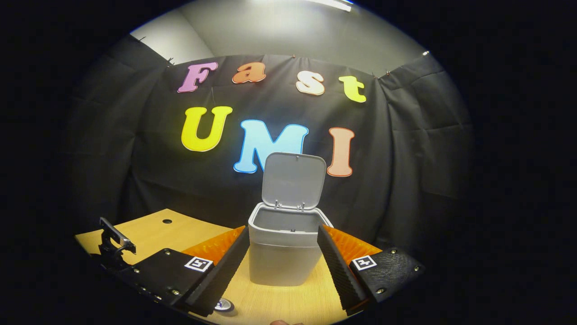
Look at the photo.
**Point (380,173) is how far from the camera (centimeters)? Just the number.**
77.0

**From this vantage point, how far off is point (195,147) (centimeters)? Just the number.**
68.2

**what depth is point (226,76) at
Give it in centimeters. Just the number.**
72.7

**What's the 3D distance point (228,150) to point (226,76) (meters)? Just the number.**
0.596

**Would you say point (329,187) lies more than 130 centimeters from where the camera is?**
No.

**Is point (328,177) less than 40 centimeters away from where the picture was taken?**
No.

